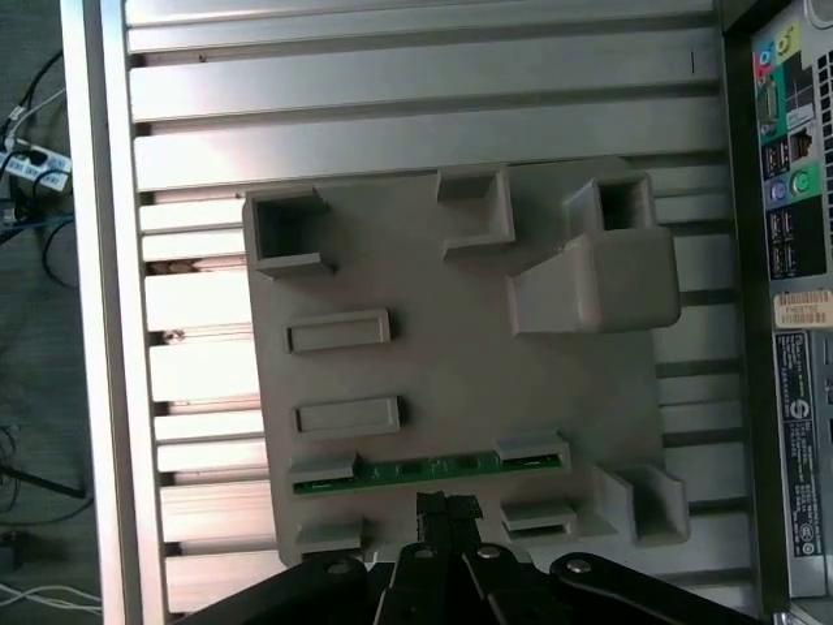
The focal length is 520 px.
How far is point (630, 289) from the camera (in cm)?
14.4
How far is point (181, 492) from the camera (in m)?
0.287
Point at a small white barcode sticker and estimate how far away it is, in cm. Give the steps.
Position in the image: (808, 309)
Edges: (803, 292), (803, 327)
Apparent size = 327 - 292 = 35 px
True size: about 1.7 cm
Depth = focal length * true size / apparent size = 520 * 1.7 / 35 = 25.3 cm
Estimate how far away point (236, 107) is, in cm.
28.9
